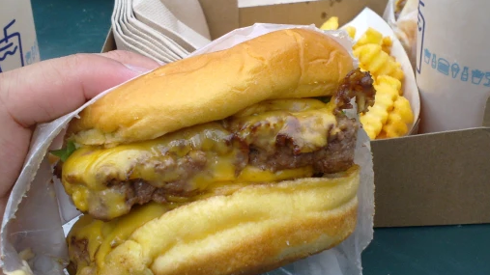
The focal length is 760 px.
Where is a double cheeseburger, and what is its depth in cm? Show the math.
Location: (216, 165)
Edges: (68, 240), (369, 87)
Size in the image = √((369 - 68)² + (240 - 87)²) = 338 px
Physical size ≈ 10.9 cm
Depth = focal length · physical size / size in the image = 760 · 10.9 / 338 = 24.5 cm
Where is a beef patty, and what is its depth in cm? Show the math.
Location: (224, 154)
Edges: (68, 192), (372, 99)
Size in the image = √((372 - 68)² + (192 - 99)²) = 318 px
Physical size ≈ 10.3 cm
Depth = focal length · physical size / size in the image = 760 · 10.3 / 318 = 24.6 cm
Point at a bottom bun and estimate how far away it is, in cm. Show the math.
Location: (216, 235)
Edges: (73, 264), (355, 206)
Size in the image = √((355 - 73)² + (264 - 206)²) = 288 px
Physical size ≈ 9.1 cm
Depth = focal length · physical size / size in the image = 760 · 9.1 / 288 = 24.0 cm
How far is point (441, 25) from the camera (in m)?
0.329
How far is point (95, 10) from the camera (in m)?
0.543
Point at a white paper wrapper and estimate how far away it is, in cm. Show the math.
Location: (55, 212)
Edges: (0, 233), (371, 218)
Size in the image = √((371 - 0)² + (233 - 218)²) = 371 px
Physical size ≈ 13.4 cm
Depth = focal length · physical size / size in the image = 760 · 13.4 / 371 = 27.5 cm
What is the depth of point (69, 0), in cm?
56.3
